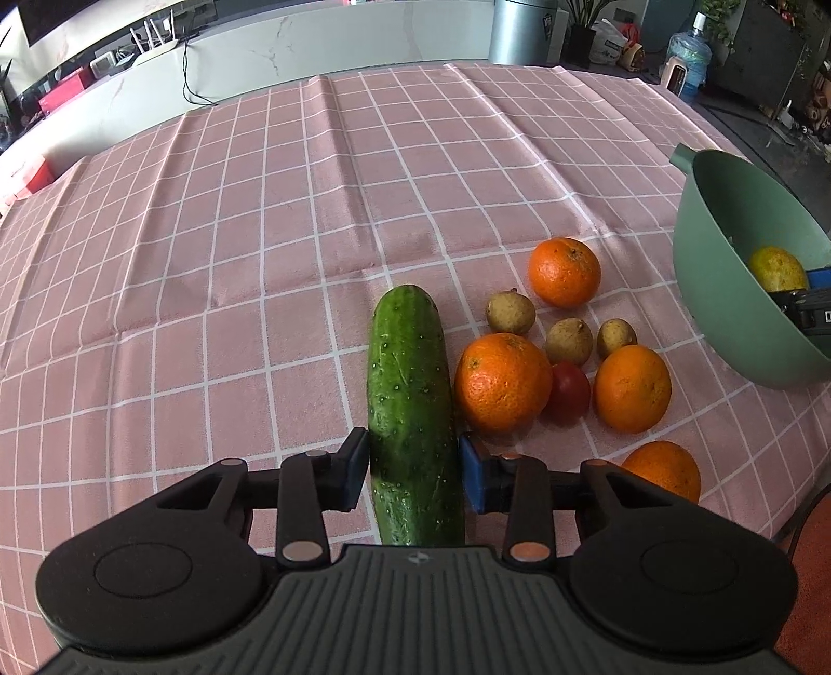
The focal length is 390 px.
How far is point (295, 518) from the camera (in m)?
0.070
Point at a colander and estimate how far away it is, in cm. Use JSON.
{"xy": [727, 290], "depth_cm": 16.4}
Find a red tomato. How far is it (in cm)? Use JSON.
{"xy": [570, 392], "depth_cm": 17.7}
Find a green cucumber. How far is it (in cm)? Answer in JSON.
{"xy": [410, 409], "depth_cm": 14.9}
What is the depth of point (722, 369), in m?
0.207
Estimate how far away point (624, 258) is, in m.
0.246
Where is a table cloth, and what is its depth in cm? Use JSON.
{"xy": [259, 233], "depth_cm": 25.2}
